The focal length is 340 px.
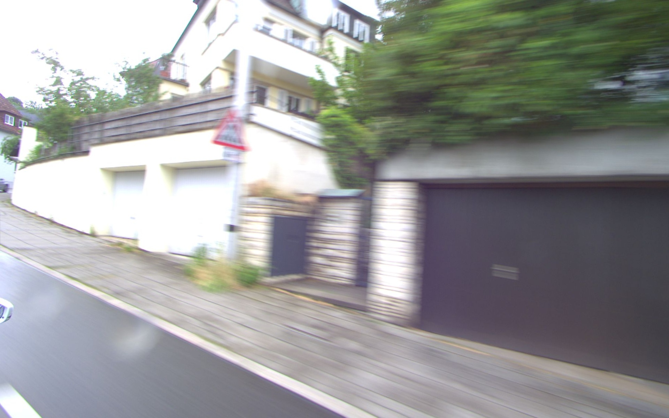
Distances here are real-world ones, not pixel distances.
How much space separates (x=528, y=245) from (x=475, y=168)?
47.8 inches

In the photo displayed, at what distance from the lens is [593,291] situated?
419 centimetres

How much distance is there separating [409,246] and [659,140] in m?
3.00

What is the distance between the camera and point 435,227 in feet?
17.1

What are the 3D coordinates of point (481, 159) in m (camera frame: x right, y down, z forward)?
(1.92, -0.75, 4.55)

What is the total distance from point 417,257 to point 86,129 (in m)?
11.7

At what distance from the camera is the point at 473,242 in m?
4.94

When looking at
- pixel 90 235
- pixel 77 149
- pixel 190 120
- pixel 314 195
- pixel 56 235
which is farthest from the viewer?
pixel 77 149

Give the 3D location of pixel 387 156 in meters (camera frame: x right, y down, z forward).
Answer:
(0.79, -0.91, 5.25)

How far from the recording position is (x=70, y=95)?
1277 centimetres

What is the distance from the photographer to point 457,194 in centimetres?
508

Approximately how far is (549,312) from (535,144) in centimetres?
206

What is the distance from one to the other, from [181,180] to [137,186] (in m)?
2.02

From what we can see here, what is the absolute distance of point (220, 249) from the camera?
22.7 ft

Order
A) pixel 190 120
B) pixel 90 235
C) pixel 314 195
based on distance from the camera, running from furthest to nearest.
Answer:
pixel 90 235 → pixel 190 120 → pixel 314 195

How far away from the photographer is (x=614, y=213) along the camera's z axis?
4.12 metres

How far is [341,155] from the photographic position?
9639 mm

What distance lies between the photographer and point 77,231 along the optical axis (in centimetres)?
1054

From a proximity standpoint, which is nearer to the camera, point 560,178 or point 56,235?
point 560,178

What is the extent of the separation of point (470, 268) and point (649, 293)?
1.94 m

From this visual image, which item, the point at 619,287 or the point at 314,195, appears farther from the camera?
the point at 314,195

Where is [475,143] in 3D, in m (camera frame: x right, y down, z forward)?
(1.86, -0.96, 4.57)

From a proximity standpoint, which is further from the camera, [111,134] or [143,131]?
[111,134]
